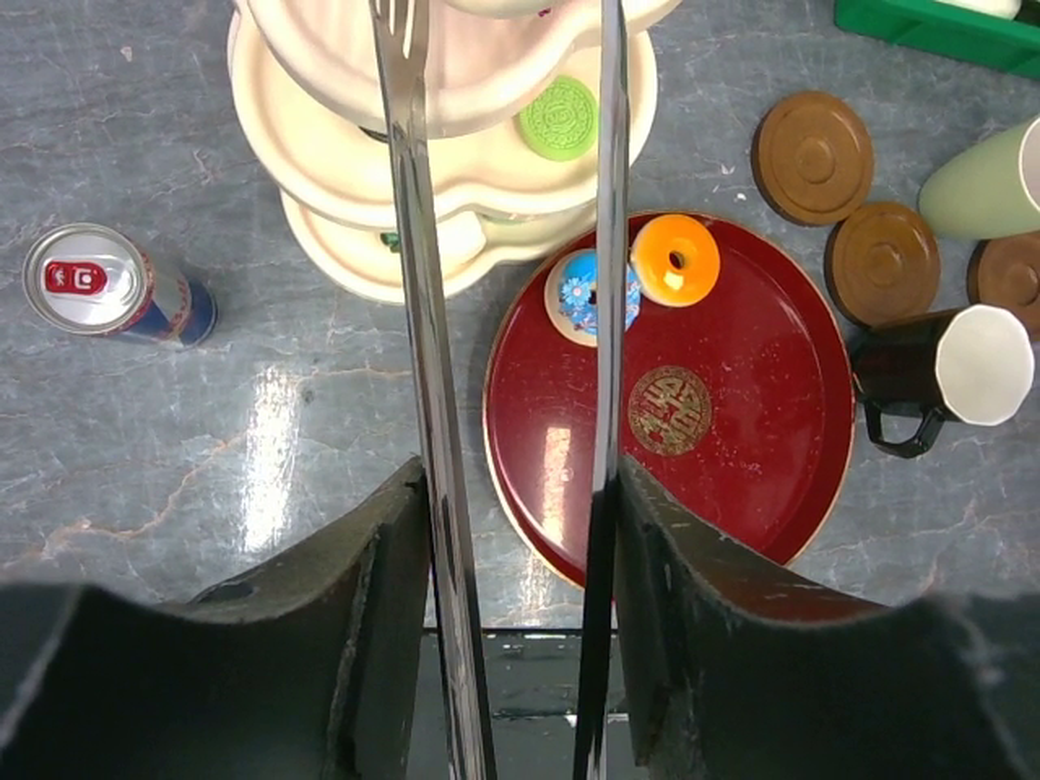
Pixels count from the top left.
**camera to the red plate distance pls
Measure in cm. Tell me briefly.**
It's roughly 51.1cm from the lens.

**What distance is the black mug near (959, 364) from the camera at in cm? Tell me briefly.**
It's 43.2cm away.

**If I'm looking through this camera, how far away is the smooth pale green mug near (983, 195) in cm? Tell me briefly.**
About 48.7cm.

